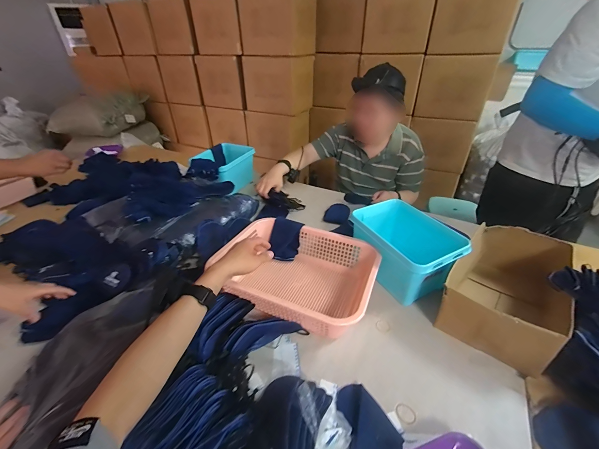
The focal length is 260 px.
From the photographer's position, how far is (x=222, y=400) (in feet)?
1.394

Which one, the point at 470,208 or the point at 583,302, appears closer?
the point at 583,302

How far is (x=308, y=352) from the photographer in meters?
0.584

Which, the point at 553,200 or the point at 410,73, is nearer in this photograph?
the point at 553,200

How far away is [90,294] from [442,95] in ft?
8.443

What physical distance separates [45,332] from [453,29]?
2704 millimetres

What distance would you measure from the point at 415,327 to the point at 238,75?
2466mm

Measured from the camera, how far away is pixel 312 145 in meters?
1.273

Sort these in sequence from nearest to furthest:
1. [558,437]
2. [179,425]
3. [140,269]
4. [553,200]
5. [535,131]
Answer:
[179,425], [558,437], [140,269], [535,131], [553,200]

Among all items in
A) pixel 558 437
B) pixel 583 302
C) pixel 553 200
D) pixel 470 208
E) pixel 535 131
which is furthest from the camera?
pixel 470 208

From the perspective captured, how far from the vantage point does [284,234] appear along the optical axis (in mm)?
812

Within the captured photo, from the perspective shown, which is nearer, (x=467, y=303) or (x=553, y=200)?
(x=467, y=303)

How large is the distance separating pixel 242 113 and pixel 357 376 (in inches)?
98.76

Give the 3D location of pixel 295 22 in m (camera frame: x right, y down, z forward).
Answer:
(-0.030, -1.530, 2.004)

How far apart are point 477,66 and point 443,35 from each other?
0.348 m

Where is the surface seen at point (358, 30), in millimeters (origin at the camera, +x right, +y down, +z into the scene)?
(489, -1610, 2186)

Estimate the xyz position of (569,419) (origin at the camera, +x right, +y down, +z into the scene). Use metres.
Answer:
(0.473, 0.342, 0.462)

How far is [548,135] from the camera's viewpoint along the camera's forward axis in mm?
970

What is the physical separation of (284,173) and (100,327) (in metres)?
0.787

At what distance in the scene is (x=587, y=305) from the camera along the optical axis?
1.696ft

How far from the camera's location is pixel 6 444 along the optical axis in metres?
0.396

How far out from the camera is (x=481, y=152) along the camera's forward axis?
2365mm

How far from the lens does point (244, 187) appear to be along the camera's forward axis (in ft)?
4.154
